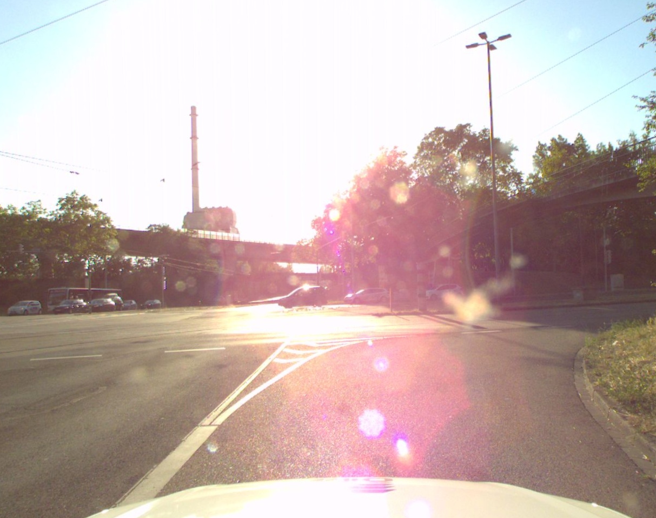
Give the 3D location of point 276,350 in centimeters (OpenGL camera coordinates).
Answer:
(-124, -223, -1288)

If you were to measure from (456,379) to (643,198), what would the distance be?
23643mm

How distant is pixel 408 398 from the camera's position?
273 inches

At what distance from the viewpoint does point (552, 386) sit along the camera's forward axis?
767 centimetres

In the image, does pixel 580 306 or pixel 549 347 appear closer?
pixel 549 347

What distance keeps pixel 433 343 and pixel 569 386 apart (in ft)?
19.1

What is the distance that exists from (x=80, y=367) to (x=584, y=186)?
1019 inches

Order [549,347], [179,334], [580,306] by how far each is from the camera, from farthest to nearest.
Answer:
[580,306] > [179,334] > [549,347]

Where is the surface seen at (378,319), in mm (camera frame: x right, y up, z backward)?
(2243, -2614, -22741)

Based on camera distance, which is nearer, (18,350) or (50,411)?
(50,411)

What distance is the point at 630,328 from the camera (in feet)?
40.0

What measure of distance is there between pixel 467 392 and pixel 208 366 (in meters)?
5.36

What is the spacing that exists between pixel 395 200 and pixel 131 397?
216ft

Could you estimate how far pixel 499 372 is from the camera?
29.2ft

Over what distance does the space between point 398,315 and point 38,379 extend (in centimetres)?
1781

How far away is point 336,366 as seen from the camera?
987 centimetres

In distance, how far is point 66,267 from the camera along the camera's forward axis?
81234 millimetres

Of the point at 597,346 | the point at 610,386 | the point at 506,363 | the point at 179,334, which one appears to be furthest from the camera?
the point at 179,334

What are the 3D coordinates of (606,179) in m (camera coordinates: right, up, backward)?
(13.81, 3.88, -25.71)

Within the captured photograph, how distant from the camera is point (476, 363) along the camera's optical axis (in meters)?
9.86

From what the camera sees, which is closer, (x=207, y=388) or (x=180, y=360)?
(x=207, y=388)

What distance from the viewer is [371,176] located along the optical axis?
73473mm

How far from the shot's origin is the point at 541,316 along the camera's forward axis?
22.0 metres
